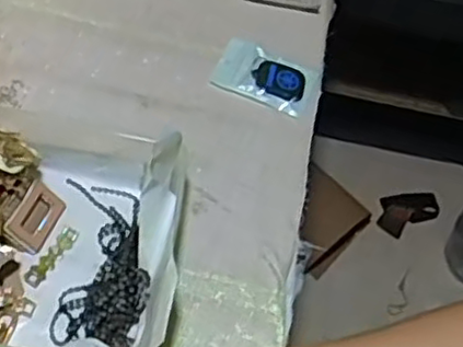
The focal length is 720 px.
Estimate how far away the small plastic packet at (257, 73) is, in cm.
73.5
